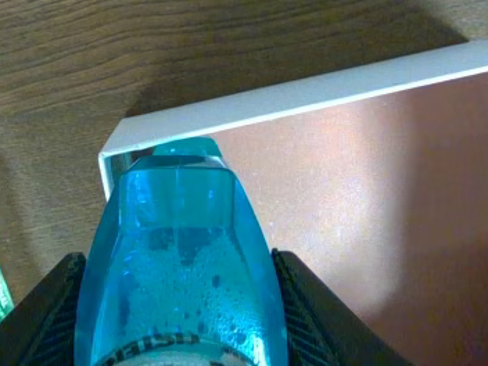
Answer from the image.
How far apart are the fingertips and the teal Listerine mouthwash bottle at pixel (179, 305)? 1.0 in
